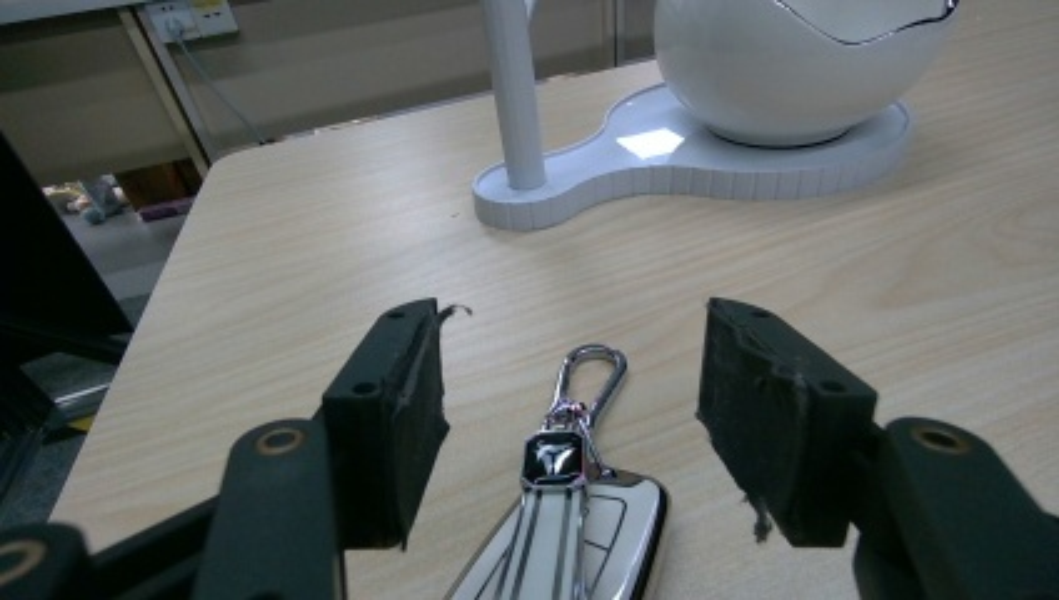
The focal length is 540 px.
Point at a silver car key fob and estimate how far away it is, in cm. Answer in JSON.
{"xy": [568, 501], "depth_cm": 12.6}
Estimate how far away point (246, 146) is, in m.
1.457
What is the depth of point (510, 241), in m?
0.266
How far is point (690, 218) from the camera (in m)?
0.264
